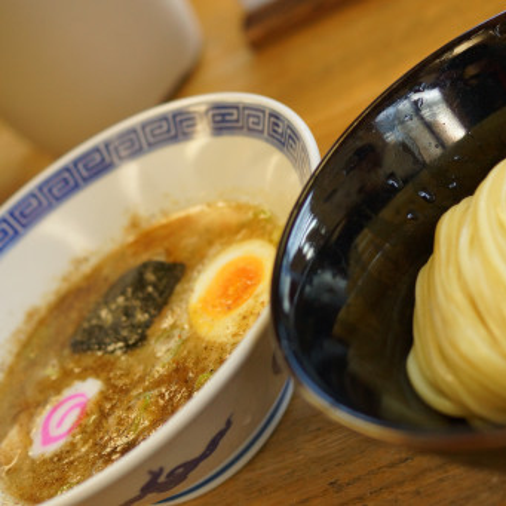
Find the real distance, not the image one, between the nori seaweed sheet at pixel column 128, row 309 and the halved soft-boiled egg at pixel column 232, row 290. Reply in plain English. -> It comes to 0.05m.
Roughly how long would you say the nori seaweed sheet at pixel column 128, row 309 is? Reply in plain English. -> Somewhere around 0.06m.
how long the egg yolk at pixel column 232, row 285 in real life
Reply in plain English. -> It measures roughly 0.03m.
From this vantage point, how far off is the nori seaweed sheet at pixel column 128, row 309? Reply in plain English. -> That's 0.44m.
